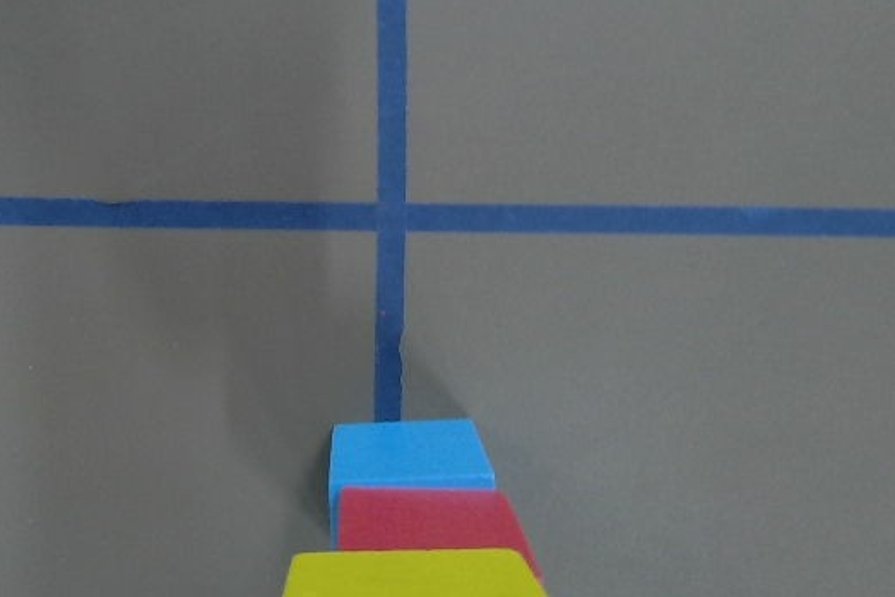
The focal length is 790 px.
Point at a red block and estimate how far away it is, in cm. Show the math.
Position in the image: (379, 517)
Edge pixels: (341, 509), (523, 536)
Size in pixels = sqrt((523 - 341)^2 + (536 - 509)^2) = 184 px
Actual size: about 5.1 cm
Depth = focal length * actual size / size in pixels = 790 * 5.1 / 184 = 21.9 cm
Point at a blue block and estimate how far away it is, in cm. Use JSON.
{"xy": [420, 452], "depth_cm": 25.7}
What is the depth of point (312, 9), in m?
0.27
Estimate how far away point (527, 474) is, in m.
0.29
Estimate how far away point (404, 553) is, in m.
0.17
